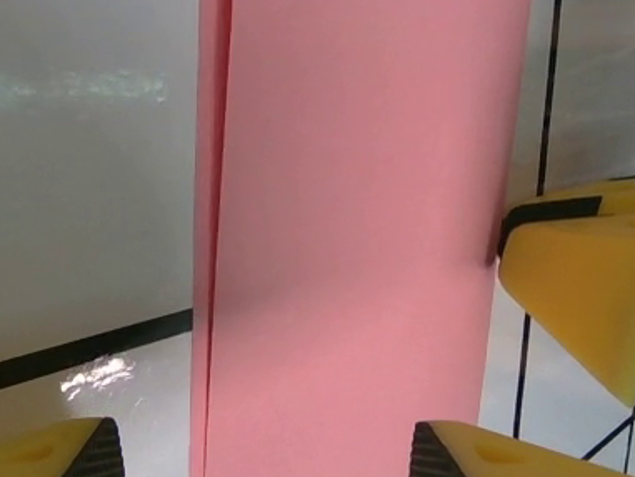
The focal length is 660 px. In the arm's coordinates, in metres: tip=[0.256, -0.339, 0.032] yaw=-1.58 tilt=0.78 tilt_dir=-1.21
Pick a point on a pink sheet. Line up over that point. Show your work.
Pink sheet: at (362, 70)
Where the gripper would land: (175, 394)
Offset right in the picture ≈ 0.044 m
Offset up in the picture ≈ 0.052 m
Picture right, in the arm's axes = (cos(yaw), sin(yaw)) = (cos(-1.58), sin(-1.58)) = (-0.009, -1.000)
Picture up, in the arm's axes = (-sin(yaw), cos(yaw)) = (1.000, -0.009)
Move = offset right * picture right + offset up * picture up = 0.044 * (-0.009, -1.000) + 0.052 * (1.000, -0.009) = (0.052, -0.044) m
Goal = tip + move = (0.256, -0.339) + (0.052, -0.044) = (0.308, -0.383) m
Distance to move = sqrt(0.052^2 + (-0.044)^2) = 0.068 m
Lined up already (within 0.02 m)? 0.068 >= 0.02, so no
